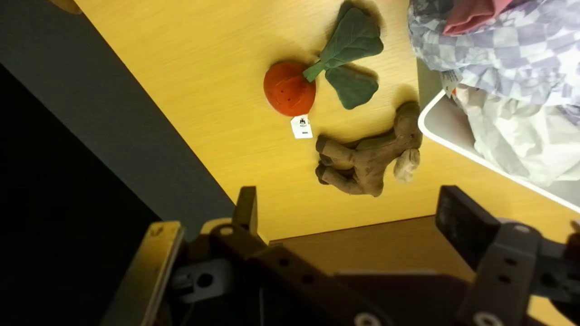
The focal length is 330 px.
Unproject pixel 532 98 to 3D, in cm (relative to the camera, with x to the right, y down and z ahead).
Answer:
(19.6, -5.4, 27.0)

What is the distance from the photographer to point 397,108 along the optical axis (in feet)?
1.708

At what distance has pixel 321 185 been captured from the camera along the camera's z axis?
2.230 ft

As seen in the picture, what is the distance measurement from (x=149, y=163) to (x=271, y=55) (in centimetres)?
172.7

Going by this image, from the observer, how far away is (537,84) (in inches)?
10.37

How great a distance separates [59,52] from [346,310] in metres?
1.979

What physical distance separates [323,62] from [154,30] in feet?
0.884

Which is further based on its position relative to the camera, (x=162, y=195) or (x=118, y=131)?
(x=162, y=195)

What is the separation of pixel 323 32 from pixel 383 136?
0.654 feet

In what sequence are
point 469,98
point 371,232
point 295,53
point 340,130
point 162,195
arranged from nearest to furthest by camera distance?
1. point 469,98
2. point 295,53
3. point 340,130
4. point 371,232
5. point 162,195

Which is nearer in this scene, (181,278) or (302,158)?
(181,278)

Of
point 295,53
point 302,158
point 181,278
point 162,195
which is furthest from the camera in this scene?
point 162,195

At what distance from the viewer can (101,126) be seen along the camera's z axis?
187.7 centimetres

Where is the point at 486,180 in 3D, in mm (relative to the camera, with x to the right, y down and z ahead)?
(347, 28, 587)

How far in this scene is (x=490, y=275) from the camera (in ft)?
0.273

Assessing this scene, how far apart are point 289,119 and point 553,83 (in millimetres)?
381

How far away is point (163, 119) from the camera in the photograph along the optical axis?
1.742 meters

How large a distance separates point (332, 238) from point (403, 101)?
0.372 m

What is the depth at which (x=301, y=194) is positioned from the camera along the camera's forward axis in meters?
0.709

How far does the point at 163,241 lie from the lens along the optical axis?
0.352ft

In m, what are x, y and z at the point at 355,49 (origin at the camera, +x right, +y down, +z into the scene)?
(0.083, -0.147, 0.425)

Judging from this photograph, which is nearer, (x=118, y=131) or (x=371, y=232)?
(x=371, y=232)

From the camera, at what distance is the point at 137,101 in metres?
1.705
